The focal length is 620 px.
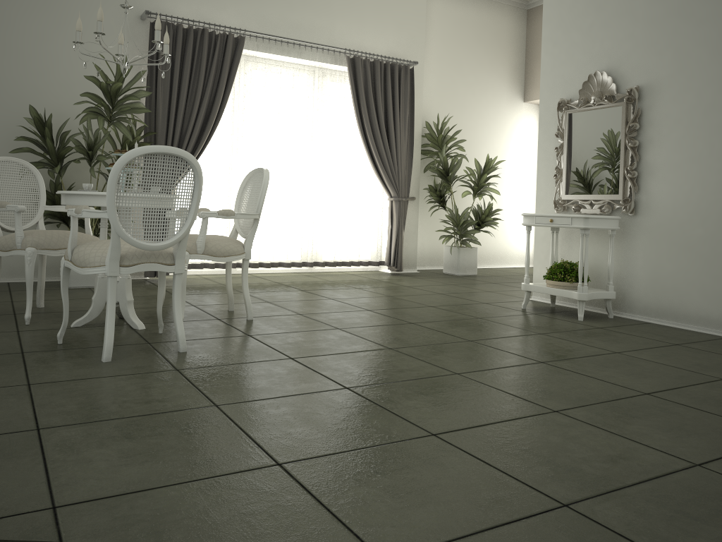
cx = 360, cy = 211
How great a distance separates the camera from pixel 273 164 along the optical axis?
6955 mm

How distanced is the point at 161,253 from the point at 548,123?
3869mm

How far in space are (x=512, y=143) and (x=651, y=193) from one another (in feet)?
15.1

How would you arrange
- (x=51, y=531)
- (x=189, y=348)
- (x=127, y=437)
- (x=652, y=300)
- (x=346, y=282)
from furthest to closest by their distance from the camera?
1. (x=346, y=282)
2. (x=652, y=300)
3. (x=189, y=348)
4. (x=127, y=437)
5. (x=51, y=531)

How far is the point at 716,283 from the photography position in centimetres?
437

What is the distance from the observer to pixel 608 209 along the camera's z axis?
507 centimetres

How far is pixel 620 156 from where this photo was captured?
5.00m

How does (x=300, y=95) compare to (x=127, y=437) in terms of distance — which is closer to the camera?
(x=127, y=437)

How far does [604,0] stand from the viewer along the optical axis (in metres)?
5.24

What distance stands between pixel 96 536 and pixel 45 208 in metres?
3.54

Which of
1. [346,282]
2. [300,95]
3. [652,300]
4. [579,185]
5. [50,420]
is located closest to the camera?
[50,420]

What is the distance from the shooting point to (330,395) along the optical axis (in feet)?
8.54

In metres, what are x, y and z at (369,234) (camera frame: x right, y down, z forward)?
(0.10, 0.28, 7.60)

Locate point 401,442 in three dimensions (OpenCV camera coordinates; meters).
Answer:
(0.14, 0.78, 2.10)

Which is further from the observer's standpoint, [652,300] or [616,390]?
[652,300]

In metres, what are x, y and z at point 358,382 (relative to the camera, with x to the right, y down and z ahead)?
(-0.01, 0.77, 2.81)

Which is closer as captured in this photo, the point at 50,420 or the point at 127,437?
the point at 127,437

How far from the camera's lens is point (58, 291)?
5245 mm

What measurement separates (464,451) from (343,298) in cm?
347

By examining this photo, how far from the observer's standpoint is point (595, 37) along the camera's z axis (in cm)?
531

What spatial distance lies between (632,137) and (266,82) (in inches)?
152

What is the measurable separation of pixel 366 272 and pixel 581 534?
6.28 meters

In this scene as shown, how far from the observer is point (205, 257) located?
159 inches
